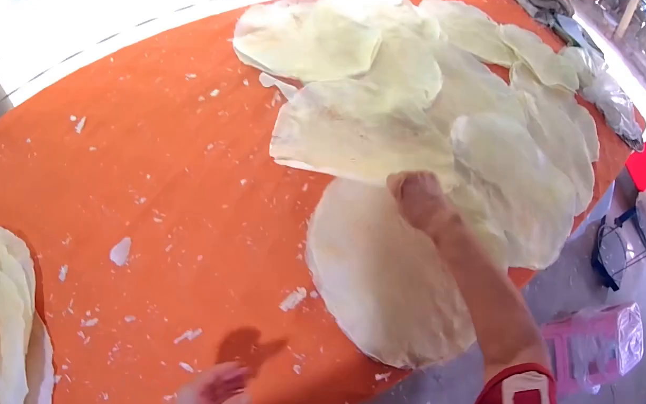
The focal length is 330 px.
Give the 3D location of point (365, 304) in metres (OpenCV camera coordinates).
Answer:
(0.070, 0.159, 0.492)

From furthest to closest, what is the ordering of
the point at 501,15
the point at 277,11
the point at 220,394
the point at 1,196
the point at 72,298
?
the point at 501,15, the point at 277,11, the point at 1,196, the point at 72,298, the point at 220,394

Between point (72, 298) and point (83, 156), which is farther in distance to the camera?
point (83, 156)

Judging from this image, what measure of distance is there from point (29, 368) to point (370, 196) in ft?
2.260

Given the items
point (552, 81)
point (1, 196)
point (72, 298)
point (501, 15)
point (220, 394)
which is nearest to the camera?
point (220, 394)

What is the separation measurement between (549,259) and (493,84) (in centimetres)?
50.2

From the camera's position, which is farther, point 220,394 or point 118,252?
point 118,252

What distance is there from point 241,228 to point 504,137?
0.640 meters

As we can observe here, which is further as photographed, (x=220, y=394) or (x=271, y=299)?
(x=271, y=299)

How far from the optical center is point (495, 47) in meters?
0.899

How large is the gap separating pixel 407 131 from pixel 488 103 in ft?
0.987

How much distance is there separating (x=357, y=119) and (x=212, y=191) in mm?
323

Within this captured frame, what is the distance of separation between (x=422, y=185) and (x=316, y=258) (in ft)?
0.664

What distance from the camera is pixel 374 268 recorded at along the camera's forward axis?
0.517m

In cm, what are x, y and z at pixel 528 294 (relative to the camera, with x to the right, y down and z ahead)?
(115.0, 47.7, 147.4)

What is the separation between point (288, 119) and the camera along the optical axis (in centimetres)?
62.7

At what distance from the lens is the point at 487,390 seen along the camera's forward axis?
26.0 cm

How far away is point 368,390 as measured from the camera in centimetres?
43.6

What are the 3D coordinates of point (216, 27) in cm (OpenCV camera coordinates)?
(-26.9, -48.1, 76.0)

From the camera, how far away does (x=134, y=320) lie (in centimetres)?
42.8

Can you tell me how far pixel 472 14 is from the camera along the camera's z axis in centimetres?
100.1

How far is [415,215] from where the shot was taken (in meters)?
0.417

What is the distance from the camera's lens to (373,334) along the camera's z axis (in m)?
0.472
